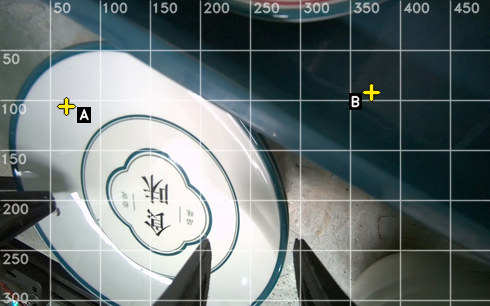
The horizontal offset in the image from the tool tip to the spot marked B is 71 mm right.
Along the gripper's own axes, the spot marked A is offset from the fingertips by 121 mm left, 61 mm up and 53 mm forward.
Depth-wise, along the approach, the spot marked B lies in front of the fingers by 41 mm.
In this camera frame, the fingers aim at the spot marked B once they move up.
